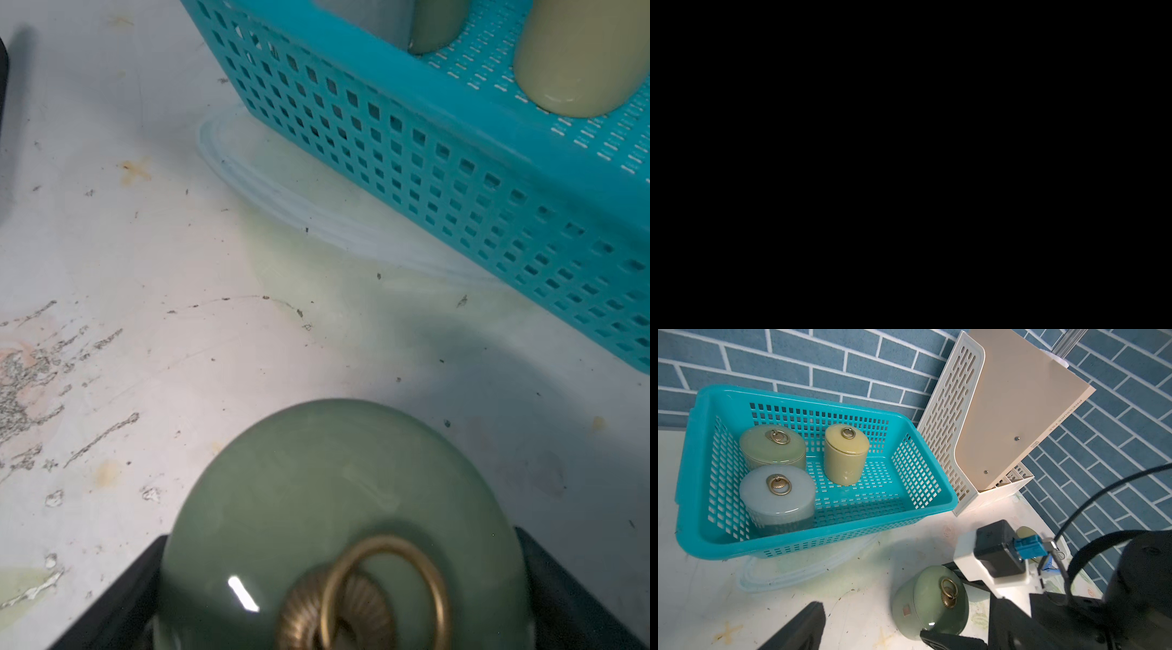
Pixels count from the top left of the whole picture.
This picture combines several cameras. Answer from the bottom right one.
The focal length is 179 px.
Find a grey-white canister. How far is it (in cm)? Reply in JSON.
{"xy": [777, 496], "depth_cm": 21.8}
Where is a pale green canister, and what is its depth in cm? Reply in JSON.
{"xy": [773, 445], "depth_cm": 25.5}
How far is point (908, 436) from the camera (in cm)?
42.4
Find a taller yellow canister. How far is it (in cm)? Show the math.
Location: (846, 454)
Opposite edges: (845, 486), (848, 425)
Size in pixels = sqrt((848 - 845)^2 + (486 - 425)^2) = 61 px
Physical size: about 11.3 cm
Depth = focal length * physical size / size in pixels = 179 * 11.3 / 61 = 33.2 cm
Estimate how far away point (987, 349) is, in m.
0.340
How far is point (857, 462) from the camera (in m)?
0.341
